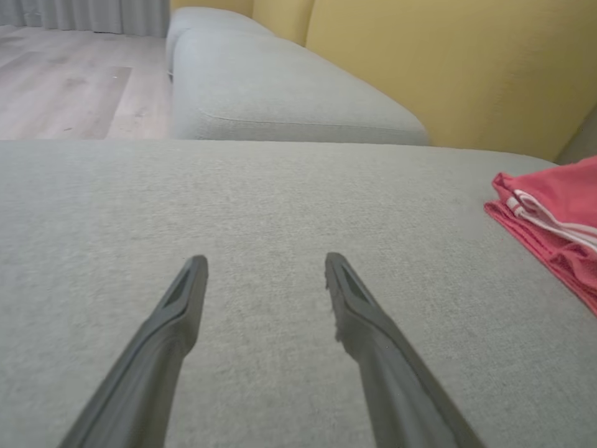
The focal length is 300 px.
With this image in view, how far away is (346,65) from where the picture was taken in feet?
3.89

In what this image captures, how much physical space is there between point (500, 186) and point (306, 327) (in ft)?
0.88

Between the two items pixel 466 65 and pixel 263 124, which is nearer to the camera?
pixel 263 124

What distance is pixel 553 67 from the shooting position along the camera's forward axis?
0.64 meters

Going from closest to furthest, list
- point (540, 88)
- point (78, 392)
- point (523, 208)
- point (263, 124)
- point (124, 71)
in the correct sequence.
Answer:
point (78, 392) < point (523, 208) < point (263, 124) < point (540, 88) < point (124, 71)

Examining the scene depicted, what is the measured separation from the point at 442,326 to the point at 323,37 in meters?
1.45

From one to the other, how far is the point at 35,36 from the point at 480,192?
3.53 meters

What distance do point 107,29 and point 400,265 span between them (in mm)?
3915

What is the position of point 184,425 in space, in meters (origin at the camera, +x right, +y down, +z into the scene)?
(-0.050, 0.089, 0.124)

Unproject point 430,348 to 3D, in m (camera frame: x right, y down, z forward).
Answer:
(0.078, 0.074, 0.184)

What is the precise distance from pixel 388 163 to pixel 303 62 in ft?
2.31

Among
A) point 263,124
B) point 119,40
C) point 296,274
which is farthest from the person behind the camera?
point 119,40

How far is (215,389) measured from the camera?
0.14 metres

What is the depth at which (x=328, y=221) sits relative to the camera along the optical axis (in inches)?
10.16

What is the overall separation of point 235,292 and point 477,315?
16.2 centimetres

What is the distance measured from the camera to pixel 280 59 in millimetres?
914

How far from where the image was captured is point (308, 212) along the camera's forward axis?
0.26 m

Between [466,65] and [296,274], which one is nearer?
[296,274]

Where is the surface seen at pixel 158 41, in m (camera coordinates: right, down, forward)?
(-1.371, -1.807, 2.893)

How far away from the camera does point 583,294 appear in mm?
253

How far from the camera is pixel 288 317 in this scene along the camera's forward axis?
177mm

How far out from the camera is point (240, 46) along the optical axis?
100.8 cm

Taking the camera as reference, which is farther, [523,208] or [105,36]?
[105,36]
